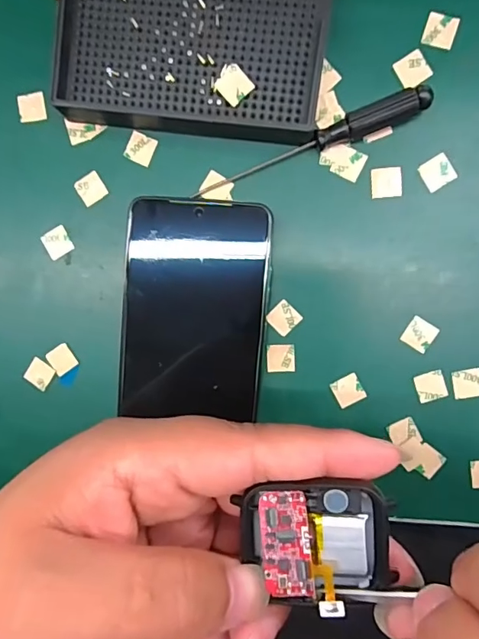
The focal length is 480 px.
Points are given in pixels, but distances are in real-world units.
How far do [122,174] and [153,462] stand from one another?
0.617 feet

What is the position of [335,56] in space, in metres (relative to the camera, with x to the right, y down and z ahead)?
(0.051, -0.138, 0.258)

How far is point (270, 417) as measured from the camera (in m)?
0.266

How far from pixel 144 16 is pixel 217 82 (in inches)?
2.03

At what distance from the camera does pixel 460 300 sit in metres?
0.259

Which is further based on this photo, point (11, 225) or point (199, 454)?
point (11, 225)

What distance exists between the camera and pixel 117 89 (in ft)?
0.841

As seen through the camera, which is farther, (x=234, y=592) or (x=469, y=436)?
(x=469, y=436)

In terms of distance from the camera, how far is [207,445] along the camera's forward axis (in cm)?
13.5

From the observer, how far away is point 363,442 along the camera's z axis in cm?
14.1

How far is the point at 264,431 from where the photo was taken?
5.54 inches

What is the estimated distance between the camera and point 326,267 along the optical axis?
263mm

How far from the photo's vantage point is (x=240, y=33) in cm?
25.0

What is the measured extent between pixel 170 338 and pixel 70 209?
0.316 feet

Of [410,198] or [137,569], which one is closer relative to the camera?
[137,569]

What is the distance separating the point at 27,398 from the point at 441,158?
269 mm

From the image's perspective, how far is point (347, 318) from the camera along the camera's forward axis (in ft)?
0.868

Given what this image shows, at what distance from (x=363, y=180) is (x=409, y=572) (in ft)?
0.629

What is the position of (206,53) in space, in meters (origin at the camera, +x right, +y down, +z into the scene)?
(-0.017, -0.136, 0.251)

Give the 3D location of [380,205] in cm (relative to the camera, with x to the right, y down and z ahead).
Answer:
(7.6, -6.0, 26.1)

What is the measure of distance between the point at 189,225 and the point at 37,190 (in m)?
0.095
